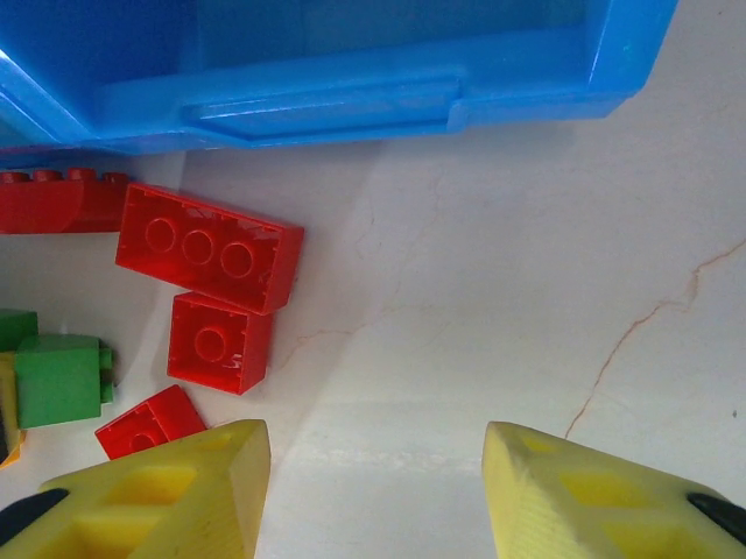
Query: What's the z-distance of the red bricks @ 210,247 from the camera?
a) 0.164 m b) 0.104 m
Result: a) 0.164 m
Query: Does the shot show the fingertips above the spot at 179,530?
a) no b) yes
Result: b) yes
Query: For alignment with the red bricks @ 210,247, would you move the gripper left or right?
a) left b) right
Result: a) left
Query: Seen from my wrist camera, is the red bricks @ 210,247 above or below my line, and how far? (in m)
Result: Up by 0.009 m
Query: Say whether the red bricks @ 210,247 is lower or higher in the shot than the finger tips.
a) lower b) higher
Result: b) higher
